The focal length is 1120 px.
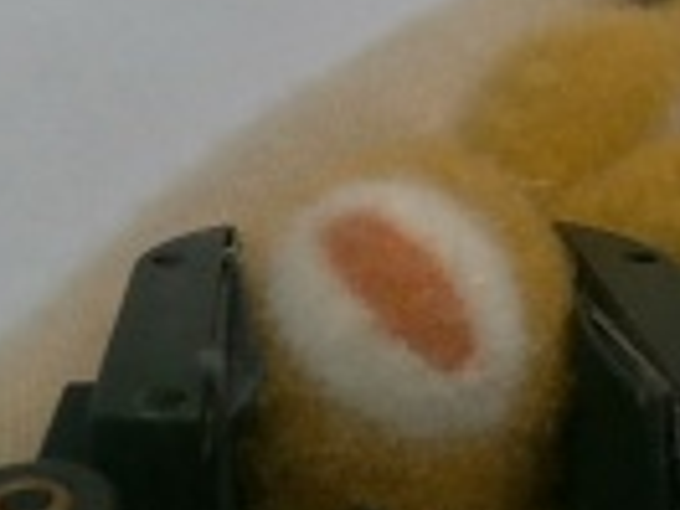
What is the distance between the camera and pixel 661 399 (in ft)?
0.24

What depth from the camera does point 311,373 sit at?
88 mm

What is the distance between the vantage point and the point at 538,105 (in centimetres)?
11.0

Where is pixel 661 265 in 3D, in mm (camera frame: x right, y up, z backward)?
(26, -1, -92)

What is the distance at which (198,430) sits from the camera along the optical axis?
72 mm

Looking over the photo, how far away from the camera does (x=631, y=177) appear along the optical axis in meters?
0.10

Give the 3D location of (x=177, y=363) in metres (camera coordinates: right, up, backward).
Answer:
(-0.011, -0.008, -0.078)

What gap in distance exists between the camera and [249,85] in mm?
144

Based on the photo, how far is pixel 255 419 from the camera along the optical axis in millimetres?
89

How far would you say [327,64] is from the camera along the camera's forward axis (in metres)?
0.14

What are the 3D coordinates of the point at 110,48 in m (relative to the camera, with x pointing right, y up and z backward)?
(-0.030, 0.027, -0.144)

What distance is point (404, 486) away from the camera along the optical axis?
0.09 meters
